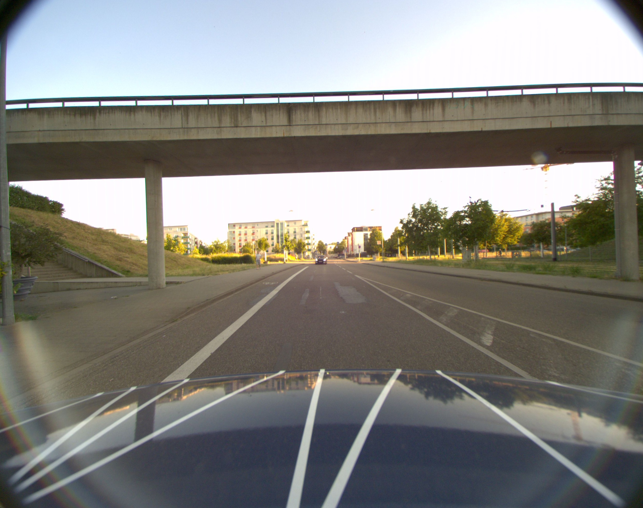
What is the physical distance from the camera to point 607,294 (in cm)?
772

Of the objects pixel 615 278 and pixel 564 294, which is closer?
pixel 564 294

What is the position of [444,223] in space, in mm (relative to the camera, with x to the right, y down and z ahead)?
(13298, -3581, 24640)

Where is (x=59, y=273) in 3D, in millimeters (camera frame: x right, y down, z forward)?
(-15621, 1013, 13402)

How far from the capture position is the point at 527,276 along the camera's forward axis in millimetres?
12677

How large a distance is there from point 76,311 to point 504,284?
652 inches

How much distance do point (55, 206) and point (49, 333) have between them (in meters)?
24.3

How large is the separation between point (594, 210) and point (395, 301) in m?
29.2

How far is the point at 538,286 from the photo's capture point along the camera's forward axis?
31.7 ft

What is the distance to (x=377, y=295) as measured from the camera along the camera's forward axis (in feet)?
28.9

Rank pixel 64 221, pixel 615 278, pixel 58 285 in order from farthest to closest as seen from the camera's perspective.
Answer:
pixel 64 221, pixel 58 285, pixel 615 278

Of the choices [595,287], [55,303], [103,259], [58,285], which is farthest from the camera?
[103,259]

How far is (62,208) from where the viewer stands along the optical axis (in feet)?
67.6

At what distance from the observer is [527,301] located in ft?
23.8

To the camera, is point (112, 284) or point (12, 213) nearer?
point (112, 284)

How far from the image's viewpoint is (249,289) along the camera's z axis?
1072 centimetres

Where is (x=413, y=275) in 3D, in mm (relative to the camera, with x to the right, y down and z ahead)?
(6450, 1346, 16068)

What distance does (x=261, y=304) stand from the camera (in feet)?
24.2

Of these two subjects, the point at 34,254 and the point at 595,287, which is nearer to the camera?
the point at 34,254

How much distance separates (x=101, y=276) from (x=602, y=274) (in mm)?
29967

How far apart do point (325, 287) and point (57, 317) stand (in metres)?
8.63

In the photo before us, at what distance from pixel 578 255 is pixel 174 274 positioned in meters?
46.4

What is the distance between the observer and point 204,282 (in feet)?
41.5
